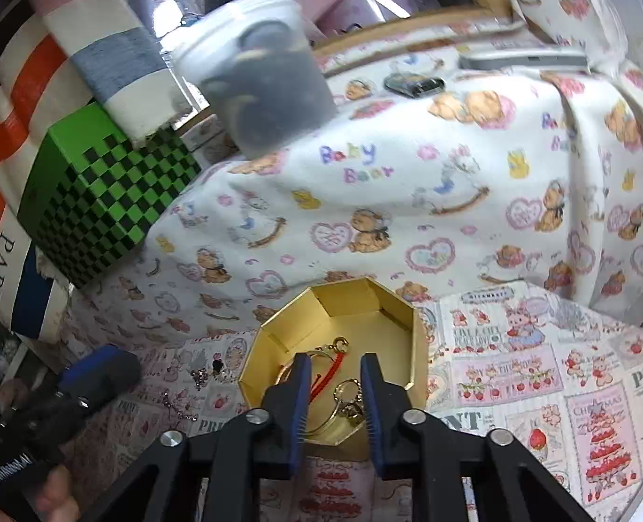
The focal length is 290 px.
Prompt: Find the depth of the spot at pixel x=517, y=231. Reply in plain English.
Response: 16.0 cm, roughly.

Prompt: Tell me the distance between the camera and the spot at pixel x=464, y=337. Reply in plain English.
Response: 17.2 cm from the camera.

Prompt: Say the depth of the spot at pixel x=263, y=455. Reply in plain English.
Response: Maybe 6.2 cm.

